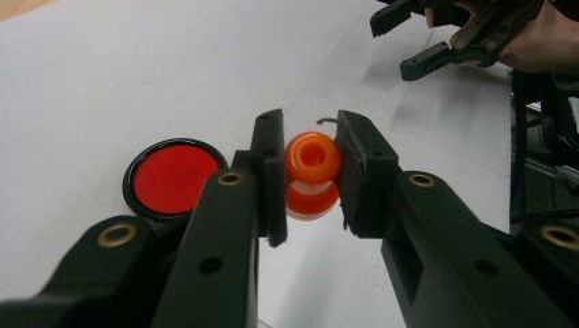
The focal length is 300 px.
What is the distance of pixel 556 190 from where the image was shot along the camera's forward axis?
1233 millimetres

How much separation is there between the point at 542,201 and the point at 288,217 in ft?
4.655

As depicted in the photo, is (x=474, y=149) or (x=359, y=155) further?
(x=474, y=149)

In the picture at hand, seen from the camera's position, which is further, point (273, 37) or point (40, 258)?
point (273, 37)

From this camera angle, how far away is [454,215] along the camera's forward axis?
64 mm

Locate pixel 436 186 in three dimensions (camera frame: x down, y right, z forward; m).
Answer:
(0.006, 0.037, 0.074)

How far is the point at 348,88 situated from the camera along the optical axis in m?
0.301

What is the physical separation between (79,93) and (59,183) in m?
0.092

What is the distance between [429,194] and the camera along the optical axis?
0.233ft

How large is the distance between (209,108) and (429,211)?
22.5cm

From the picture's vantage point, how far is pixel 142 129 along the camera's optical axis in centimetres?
23.5

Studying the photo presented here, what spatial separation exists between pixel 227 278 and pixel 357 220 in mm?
50

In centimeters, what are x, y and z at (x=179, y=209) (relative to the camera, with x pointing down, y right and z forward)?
(2.9, -6.9, 18.5)

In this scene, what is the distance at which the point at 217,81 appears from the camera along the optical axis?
0.281m

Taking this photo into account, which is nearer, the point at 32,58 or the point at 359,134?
the point at 359,134

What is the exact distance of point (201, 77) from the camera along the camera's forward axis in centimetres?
28.1

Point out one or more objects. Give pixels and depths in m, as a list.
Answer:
- orange stamp [312, 175]: 0.101 m

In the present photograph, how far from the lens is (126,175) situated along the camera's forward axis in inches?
7.62
